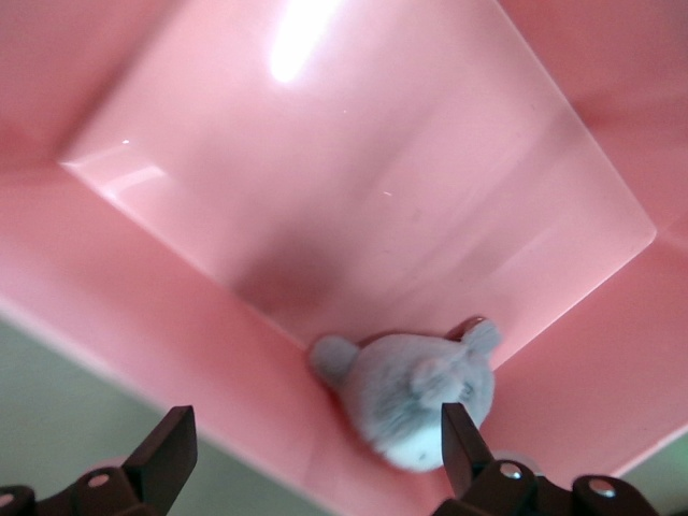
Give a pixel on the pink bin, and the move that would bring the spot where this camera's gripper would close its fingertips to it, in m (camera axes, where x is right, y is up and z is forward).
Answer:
[355, 194], offset (0.016, 0.098, 0.079)

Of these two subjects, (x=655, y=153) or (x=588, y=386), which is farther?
(x=588, y=386)

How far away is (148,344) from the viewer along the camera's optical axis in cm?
18.8

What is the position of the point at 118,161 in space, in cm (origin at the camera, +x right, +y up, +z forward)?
(-12.3, 5.3, 22.3)

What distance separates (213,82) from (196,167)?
0.149 ft

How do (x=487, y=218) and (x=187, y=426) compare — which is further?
(x=487, y=218)

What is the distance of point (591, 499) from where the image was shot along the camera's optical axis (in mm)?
92

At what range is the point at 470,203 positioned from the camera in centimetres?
25.1

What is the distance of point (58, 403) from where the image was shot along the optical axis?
27.7 cm

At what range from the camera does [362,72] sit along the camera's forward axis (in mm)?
217

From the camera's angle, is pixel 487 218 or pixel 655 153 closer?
pixel 655 153

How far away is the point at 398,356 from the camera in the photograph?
237 millimetres

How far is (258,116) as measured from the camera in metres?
0.221

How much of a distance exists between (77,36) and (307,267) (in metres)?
0.165

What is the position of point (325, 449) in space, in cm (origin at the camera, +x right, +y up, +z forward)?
(-1.2, -10.6, 23.0)

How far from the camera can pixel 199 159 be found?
22.7 centimetres

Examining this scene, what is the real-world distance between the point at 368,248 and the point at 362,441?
122 mm

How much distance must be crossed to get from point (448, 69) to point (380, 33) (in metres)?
0.041
